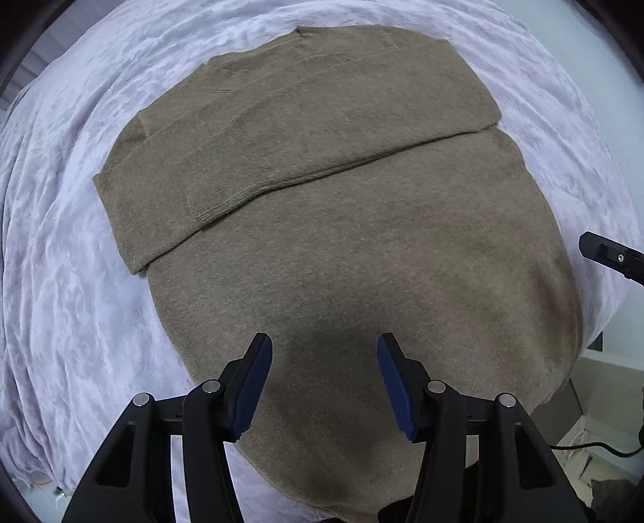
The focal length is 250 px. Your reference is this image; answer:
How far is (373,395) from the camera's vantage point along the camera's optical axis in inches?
6.78

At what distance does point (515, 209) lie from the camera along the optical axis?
182 millimetres

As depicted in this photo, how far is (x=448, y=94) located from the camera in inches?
7.84

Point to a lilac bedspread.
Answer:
(68, 290)

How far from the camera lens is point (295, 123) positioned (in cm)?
19.7

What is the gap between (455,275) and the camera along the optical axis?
177mm

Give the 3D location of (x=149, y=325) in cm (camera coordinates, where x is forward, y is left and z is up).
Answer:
(20.1, 17.4, -5.2)

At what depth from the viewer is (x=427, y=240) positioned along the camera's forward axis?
183 millimetres

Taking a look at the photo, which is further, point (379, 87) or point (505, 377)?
point (379, 87)

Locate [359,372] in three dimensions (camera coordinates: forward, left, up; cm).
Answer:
(17.4, -2.6, -7.4)

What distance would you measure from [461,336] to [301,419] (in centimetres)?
14.0

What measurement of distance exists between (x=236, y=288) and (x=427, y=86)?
11.23 inches

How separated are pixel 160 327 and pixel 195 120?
0.217 m

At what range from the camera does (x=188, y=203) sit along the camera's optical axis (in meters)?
0.192

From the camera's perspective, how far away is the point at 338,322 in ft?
0.589

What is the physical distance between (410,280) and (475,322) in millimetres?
68

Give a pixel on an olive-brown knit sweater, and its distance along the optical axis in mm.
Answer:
[354, 241], 187 mm

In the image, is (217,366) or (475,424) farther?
(217,366)

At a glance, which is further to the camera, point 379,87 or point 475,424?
point 379,87

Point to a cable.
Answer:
[591,444]
